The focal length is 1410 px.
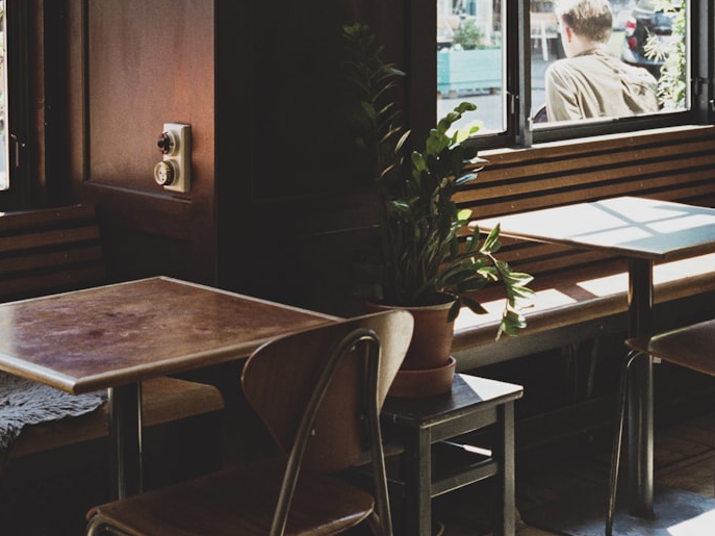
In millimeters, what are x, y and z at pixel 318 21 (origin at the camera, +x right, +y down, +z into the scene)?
(-112, -721, 4133)

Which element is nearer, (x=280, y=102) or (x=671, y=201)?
(x=280, y=102)

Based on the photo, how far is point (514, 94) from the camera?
218 inches

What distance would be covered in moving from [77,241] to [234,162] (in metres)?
0.62

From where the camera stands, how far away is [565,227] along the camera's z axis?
182 inches

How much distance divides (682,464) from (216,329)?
2.39m

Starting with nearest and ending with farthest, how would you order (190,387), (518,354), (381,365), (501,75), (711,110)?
(381,365), (190,387), (518,354), (501,75), (711,110)

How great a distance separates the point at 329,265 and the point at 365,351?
1.48m

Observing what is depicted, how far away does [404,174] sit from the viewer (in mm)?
4375

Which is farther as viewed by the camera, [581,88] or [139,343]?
[581,88]

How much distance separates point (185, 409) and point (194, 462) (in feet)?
0.89

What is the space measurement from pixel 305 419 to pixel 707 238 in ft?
6.43

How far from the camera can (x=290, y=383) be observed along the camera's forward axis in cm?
268

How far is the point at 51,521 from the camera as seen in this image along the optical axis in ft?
12.1

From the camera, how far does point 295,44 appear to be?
408cm

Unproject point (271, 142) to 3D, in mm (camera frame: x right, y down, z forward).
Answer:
(-247, -361, 4051)

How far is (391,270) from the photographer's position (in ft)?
12.5

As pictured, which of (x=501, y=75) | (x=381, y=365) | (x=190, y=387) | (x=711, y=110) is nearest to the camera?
(x=381, y=365)

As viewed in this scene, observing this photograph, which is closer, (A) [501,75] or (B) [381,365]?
(B) [381,365]

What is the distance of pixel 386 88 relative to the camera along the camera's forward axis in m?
4.13

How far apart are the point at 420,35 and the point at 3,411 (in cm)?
177

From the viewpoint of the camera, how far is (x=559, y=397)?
5258 mm

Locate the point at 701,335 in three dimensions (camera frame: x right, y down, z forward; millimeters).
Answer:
(1048, 206, 4269)
